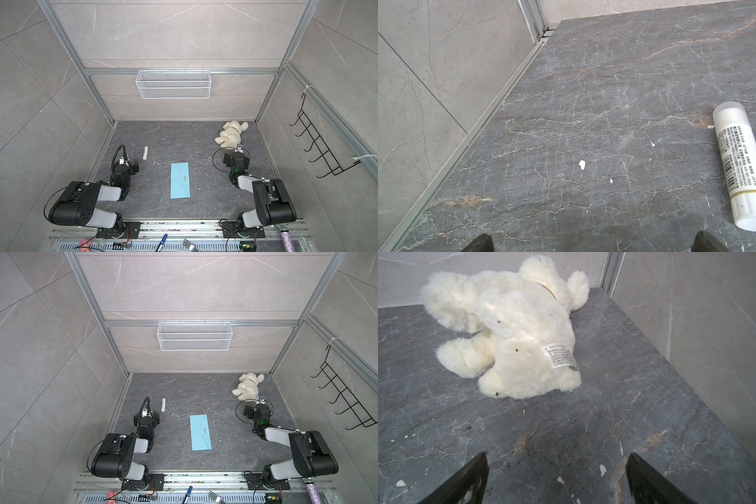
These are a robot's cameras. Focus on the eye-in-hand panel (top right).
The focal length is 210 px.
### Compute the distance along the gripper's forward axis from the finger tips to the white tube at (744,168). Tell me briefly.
5.9 cm forward.

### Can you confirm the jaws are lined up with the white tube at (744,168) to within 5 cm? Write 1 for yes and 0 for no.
0

